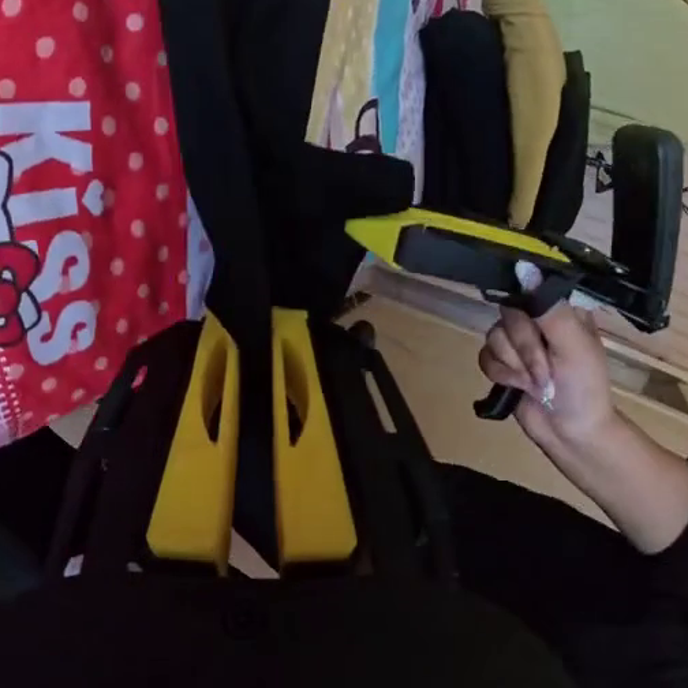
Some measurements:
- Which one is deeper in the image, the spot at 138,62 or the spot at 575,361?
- the spot at 575,361
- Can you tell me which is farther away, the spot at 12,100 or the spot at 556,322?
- the spot at 556,322
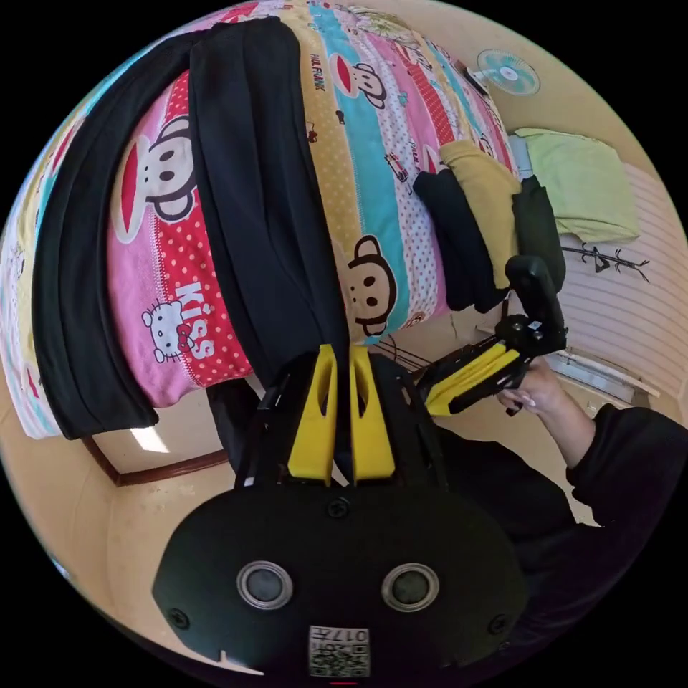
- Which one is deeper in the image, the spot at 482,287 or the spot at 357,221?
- the spot at 482,287
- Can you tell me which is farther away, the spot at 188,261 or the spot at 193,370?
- the spot at 193,370
